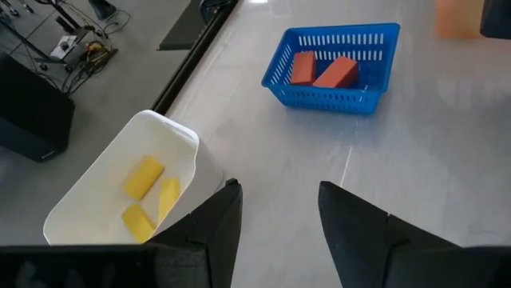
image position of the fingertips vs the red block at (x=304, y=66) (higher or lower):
lower
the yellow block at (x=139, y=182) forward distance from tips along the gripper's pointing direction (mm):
237
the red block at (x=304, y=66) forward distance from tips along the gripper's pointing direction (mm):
286
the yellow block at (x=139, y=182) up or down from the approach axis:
down
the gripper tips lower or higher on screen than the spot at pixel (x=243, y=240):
higher
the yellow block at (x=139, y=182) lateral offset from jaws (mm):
left by 183
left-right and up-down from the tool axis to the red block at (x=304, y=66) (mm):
right by 55 / up by 36
